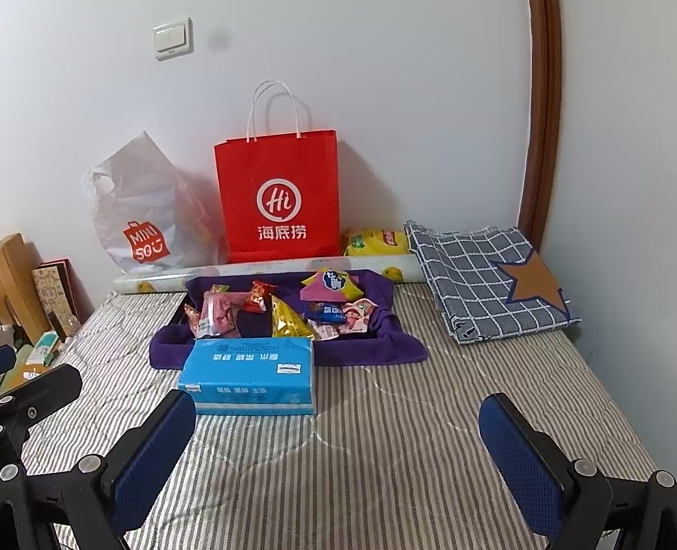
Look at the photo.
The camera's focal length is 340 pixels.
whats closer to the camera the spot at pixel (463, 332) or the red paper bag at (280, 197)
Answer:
the spot at pixel (463, 332)
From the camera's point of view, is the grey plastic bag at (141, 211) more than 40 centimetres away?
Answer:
yes
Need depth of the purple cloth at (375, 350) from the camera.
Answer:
about 43.1 centimetres
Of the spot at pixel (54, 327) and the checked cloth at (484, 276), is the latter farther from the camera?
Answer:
no
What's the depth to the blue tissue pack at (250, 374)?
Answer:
about 34.8 centimetres
